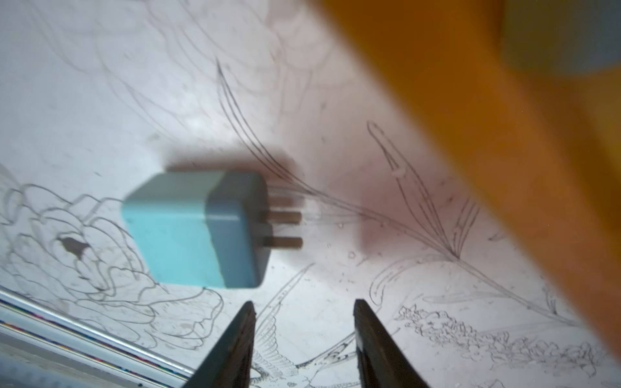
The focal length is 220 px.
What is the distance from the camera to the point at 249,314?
0.282ft

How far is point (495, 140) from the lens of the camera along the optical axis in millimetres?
82

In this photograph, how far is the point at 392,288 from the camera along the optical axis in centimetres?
12.4

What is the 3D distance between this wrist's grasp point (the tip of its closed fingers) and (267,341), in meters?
0.085

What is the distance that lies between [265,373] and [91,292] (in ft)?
0.450

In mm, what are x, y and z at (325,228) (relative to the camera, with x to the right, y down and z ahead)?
(9, 17, 105)

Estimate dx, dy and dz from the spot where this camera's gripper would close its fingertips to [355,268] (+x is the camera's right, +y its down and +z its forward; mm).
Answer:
(26, -11, 22)

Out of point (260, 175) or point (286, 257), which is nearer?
point (260, 175)

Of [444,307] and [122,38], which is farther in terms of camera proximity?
[444,307]

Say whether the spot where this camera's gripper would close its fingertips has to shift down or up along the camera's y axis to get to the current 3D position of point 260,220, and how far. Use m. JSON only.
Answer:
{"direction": "up", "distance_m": 0.040}

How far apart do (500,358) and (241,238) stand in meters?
0.204

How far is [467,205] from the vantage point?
9.6 cm

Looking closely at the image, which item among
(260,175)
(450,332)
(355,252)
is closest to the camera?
(260,175)

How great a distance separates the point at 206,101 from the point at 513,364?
252mm

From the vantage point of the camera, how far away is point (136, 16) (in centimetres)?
6.8

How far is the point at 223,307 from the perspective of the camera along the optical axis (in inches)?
5.46

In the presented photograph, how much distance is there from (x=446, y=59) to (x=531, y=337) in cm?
17.7

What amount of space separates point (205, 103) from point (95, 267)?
11.9 cm

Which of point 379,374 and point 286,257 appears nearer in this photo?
point 379,374

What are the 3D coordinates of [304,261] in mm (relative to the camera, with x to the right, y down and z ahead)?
(-1, 35, 116)

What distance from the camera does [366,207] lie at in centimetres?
9.8

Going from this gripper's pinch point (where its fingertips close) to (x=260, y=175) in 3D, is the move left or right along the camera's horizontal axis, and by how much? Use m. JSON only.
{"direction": "left", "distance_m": 0.019}

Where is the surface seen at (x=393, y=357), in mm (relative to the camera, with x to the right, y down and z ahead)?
(26, 46, 65)

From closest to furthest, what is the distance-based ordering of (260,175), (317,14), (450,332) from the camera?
(317,14)
(260,175)
(450,332)

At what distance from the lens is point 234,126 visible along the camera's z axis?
0.083 meters

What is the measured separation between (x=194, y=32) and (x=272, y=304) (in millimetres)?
131

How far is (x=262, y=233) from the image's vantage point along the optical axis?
0.087m
